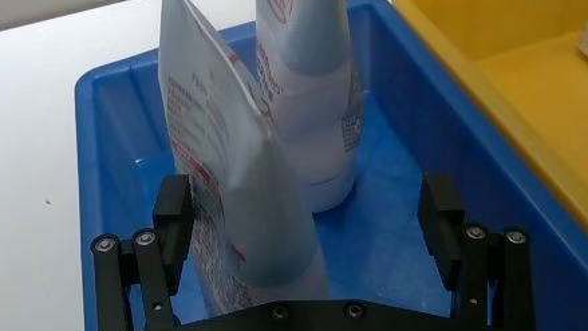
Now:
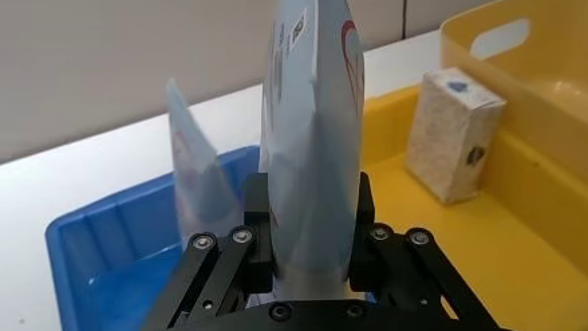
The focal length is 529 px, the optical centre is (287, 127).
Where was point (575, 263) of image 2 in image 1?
out of view
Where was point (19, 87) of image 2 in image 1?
out of view
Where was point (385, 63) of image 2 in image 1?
out of view
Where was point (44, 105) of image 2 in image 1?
out of view
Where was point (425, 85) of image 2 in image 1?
out of view
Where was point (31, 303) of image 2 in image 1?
[62, 182]
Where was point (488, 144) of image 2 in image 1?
out of view
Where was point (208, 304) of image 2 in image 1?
on the gripper
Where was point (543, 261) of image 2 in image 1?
out of view
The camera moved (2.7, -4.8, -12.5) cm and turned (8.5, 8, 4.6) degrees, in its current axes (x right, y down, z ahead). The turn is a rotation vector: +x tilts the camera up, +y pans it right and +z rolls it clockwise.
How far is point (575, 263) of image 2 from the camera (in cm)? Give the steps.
Match in image 1: out of view, so can't triangulate
Depth by eye ≈ 40.5 cm
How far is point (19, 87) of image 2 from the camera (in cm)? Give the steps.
Match in image 1: out of view, so can't triangulate
Depth by eye ≈ 51.1 cm
